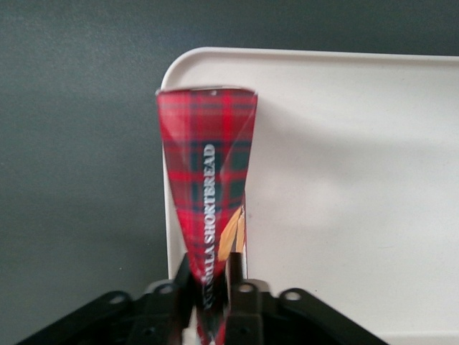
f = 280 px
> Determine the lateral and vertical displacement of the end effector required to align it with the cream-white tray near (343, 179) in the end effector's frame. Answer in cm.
right: 10.7; up: 3.8
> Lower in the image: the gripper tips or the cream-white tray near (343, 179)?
the gripper tips
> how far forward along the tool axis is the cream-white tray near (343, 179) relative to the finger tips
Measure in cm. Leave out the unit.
7.5
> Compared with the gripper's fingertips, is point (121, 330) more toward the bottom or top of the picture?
bottom
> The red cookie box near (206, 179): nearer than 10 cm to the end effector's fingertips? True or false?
true
